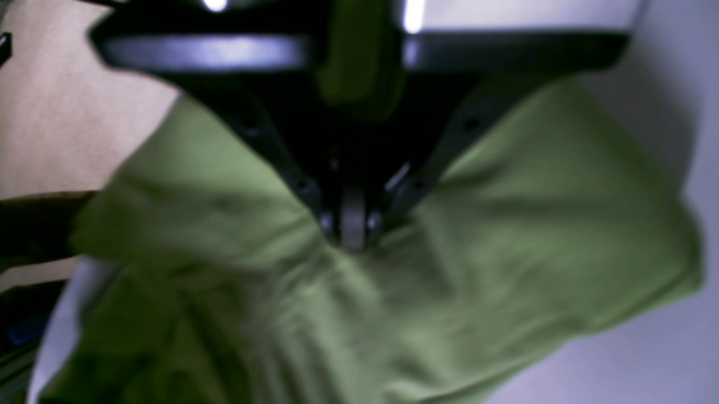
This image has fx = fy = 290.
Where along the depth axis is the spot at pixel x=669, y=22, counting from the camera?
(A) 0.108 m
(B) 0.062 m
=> (A) 0.108 m
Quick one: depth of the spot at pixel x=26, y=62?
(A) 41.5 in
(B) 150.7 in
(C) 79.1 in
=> (A) 41.5 in
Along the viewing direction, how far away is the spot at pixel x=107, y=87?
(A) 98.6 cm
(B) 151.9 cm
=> (A) 98.6 cm
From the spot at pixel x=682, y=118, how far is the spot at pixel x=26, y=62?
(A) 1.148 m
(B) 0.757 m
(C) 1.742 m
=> (C) 1.742 m
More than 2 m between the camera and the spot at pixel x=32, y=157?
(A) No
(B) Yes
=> (A) No
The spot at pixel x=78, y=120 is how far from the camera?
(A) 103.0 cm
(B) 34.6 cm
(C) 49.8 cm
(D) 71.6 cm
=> (A) 103.0 cm
